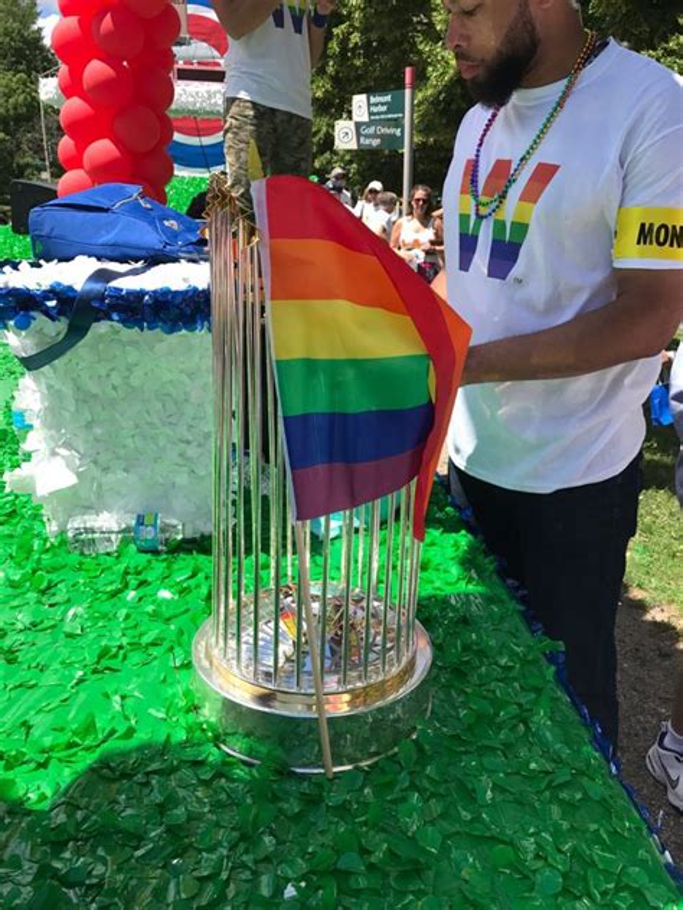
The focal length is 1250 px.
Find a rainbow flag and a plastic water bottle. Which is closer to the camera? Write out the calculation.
Rainbow flag: at (353, 353), depth ≈ 127.9 cm
Plastic water bottle: at (121, 532), depth ≈ 203.7 cm
Depths: 127.9 < 203.7
Closer: rainbow flag
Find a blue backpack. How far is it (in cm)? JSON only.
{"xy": [107, 239], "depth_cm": 210.7}
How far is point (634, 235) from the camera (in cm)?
146.2
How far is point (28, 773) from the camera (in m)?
1.44
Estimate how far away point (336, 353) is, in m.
1.27
